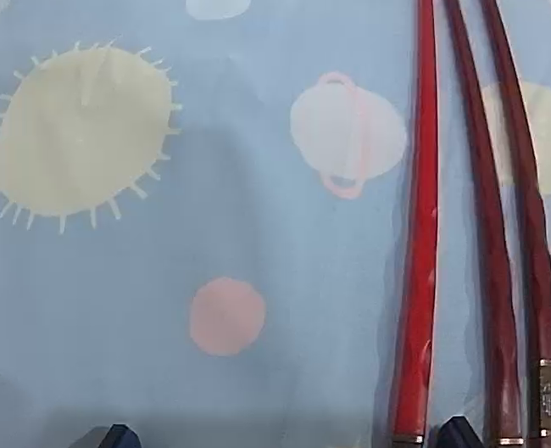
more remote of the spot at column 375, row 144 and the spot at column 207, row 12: The spot at column 207, row 12.
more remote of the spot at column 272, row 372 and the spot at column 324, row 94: The spot at column 324, row 94.
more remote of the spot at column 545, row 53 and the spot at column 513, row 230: The spot at column 545, row 53.
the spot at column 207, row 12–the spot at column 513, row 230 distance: 0.125m.
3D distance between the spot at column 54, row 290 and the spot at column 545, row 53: 0.185m.
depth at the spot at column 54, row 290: 0.130m.
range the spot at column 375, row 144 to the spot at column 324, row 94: 0.023m.
